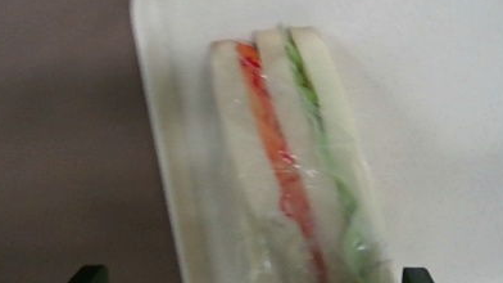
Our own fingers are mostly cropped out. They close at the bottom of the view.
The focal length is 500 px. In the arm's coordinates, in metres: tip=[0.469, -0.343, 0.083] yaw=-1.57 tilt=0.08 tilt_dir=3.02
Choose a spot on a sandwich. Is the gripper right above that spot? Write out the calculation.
Sandwich: at (300, 211)
Going straight down, the gripper lands at: (259, 274)
Gap right in the image ≈ 0.013 m
Gap up in the image ≈ 0.019 m
Image right, in the arm's axes = (cos(yaw), sin(yaw)) = (cos(-1.57), sin(-1.57)) = (0.001, -1.000)
Image up, in the arm's axes = (-sin(yaw), cos(yaw)) = (1.000, 0.001)
Move = gap right * image right + gap up * image up = 0.013 * (0.001, -1.000) + 0.019 * (1.000, 0.001) = (0.019, -0.013) m
New position = tip + move = (0.469, -0.343) + (0.019, -0.013) = (0.488, -0.356) m
Length of the move = sqrt(0.019^2 + (-0.013)^2) = 0.023 m
Lined up (within 0.02 m)? 0.023 >= 0.02, so no
